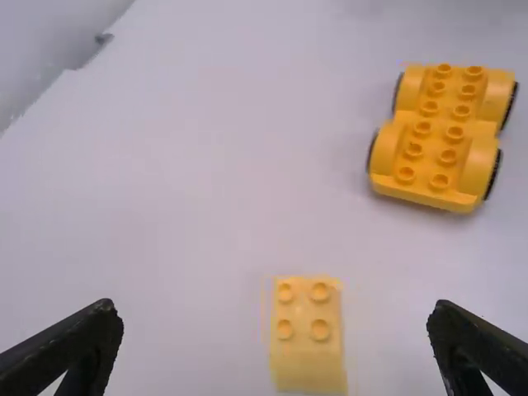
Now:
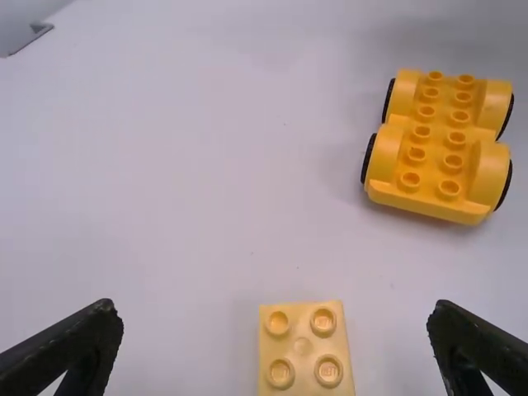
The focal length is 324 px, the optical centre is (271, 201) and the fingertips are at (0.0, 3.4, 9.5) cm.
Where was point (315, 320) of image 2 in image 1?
[313, 291]
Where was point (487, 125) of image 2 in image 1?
[488, 118]
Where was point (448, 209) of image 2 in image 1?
[439, 200]
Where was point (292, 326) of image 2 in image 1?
[295, 295]
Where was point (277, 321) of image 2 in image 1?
[284, 290]
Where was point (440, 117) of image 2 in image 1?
[443, 112]
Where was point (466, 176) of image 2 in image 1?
[459, 168]
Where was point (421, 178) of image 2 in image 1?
[416, 172]
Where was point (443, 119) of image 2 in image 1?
[445, 113]
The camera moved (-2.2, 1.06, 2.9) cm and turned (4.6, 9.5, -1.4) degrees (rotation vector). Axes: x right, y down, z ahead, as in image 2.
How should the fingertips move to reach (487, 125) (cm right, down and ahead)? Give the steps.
In image 1: (488, 118)
Lens distortion: small
Corrected for the turn = (488, 118) rotated by (-4.6, -9.5, 1.4) degrees = (416, 155)
Shift in x = 416 - 487 = -71 px
Pixels from centre = 416 - 271 = 145 px
Depth = (focal length * move right - pixels from centre * move ahead) / shift = (324 * (-2.2) - 145 * 2.9) / (-71) = (-712.8 - 420.5) / (-71) = -1133.3 / (-71) = 16.0 cm
Right of the camera: about 10.9 cm
Down from the camera: about -3.8 cm
From the fingertips = (right, down, depth) - fingertips = (10.9, -3.8, 16.0) - (0.0, 3.4, 9.5) = (10.9, -7.2, 6.5) cm
If I closed now, would that point be between the fingertips? no
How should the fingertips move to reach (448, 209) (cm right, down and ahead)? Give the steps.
In image 1: (439, 200)
Lens distortion: small
Corrected for the turn = (439, 200) rotated by (-4.6, -9.5, 1.4) degrees = (376, 229)
Shift in x = 376 - 448 = -72 px
Pixels from centre = 376 - 271 = 105 px
Depth = (focal length * move right - pixels from centre * move ahead) / shift = (324 * (-2.2) - 105 * 2.9) / (-72) = (-712.8 - 304.5) / (-72) = -1017.3 / (-72) = 14.1 cm
Right of the camera = (x - centre x) * depth / focal length = (448 - 271) * 14.1 / 324 = 7.7 cm
Down from the camera = (y - centre y) * depth / focal length = (209 - 201) * 14.1 / 324 = 0.3 cm
From the fingertips = (right, down, depth) - fingertips = (7.7, 0.3, 14.1) - (0.0, 3.4, 9.5) = (7.7, -3.1, 4.6) cm
If I closed now, would that point be between the fingertips? no
